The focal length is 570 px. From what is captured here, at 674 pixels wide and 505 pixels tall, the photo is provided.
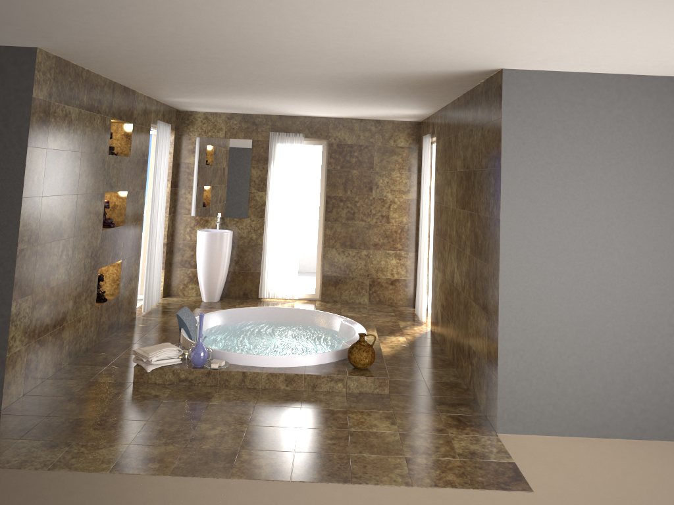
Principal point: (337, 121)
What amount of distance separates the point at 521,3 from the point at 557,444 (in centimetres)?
293

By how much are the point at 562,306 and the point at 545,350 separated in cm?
32

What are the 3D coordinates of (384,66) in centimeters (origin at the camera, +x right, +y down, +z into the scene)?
(35, -41, 418)

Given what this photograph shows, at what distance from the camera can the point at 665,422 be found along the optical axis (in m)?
3.85

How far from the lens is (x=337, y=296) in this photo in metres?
7.64

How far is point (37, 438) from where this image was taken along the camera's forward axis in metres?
3.47

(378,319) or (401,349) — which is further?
(378,319)

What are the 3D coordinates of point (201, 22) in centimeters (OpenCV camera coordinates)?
(-76, -56, 321)

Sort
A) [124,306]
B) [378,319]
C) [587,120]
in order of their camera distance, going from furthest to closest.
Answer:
[378,319], [124,306], [587,120]

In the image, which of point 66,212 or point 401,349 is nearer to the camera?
point 66,212

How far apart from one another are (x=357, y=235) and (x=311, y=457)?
4.39 m

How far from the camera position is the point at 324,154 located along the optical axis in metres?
7.93

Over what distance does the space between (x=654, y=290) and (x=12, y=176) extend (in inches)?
179

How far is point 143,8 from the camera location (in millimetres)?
2982

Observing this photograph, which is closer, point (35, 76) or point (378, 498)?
point (378, 498)

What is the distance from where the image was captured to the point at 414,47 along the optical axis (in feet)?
11.7

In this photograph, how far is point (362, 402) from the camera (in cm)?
425

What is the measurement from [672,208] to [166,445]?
3.69 metres

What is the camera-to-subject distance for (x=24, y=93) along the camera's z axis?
4043 mm

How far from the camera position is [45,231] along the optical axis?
4305 mm

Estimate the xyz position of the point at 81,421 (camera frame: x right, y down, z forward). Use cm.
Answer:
(-167, 196, 372)

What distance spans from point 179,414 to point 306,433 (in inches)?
35.7

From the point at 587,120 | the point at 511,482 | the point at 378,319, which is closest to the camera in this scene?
the point at 511,482
